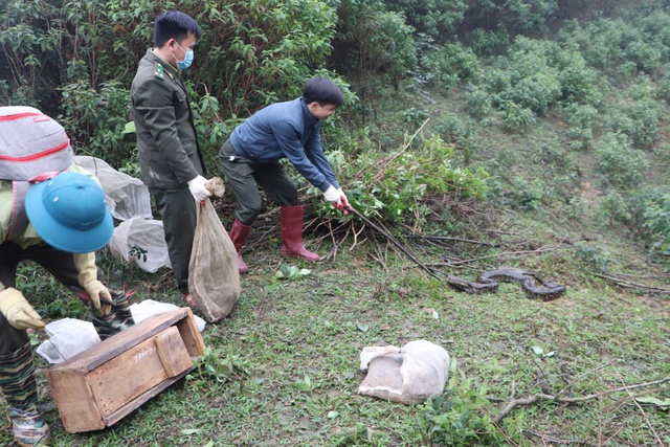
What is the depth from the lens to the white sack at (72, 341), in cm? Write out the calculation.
Edge pixels: (37, 353), (92, 323)
Physical size across the view ≈ 36.2 cm
Size in pixels = sqrt((92 - 37)^2 + (353 - 323)^2) = 63 px
Focal length ≈ 540 px
Depth = focal length * physical size / size in pixels = 540 * 36.2 / 63 = 310.3 cm
